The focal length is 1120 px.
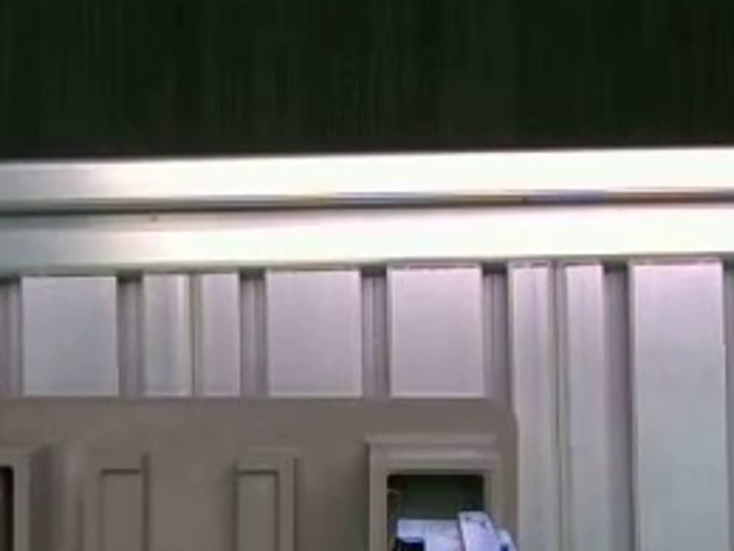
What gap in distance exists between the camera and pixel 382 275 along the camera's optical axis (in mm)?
369

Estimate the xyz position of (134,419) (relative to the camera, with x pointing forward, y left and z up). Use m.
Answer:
(0.357, 0.074, -0.046)

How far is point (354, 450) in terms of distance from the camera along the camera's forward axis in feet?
1.172

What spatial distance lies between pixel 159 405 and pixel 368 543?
0.261ft

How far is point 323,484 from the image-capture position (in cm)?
35.6

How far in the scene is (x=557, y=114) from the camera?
118.0cm

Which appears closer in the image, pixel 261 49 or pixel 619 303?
pixel 619 303

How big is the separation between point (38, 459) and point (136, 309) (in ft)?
0.187

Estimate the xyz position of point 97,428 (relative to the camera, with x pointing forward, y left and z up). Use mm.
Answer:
(357, 85, -48)

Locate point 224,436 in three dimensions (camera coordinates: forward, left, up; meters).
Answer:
(0.356, 0.045, -0.051)

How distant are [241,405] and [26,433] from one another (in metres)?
0.069

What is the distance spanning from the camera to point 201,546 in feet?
1.162

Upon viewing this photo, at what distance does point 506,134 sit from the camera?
117.9 centimetres

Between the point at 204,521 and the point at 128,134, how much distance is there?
87.6 cm

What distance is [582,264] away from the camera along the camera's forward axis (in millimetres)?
368

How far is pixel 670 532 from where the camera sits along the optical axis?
36.3 centimetres

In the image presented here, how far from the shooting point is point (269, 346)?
0.367 metres

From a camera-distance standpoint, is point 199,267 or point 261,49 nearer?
point 199,267

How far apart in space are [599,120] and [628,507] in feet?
2.841

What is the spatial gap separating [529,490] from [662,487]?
0.144ft
